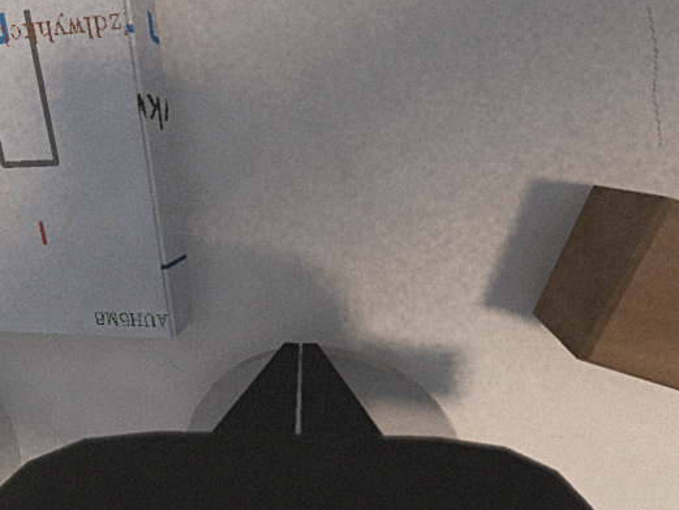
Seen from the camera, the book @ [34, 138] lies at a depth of 8.5 centimetres.
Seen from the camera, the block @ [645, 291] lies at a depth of 7.0 centimetres.
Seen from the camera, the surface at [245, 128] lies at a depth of 9.1 centimetres.
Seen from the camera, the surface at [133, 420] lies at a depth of 11.9 centimetres.
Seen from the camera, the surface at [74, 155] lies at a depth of 8.5 centimetres.
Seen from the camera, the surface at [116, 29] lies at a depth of 7.7 centimetres.
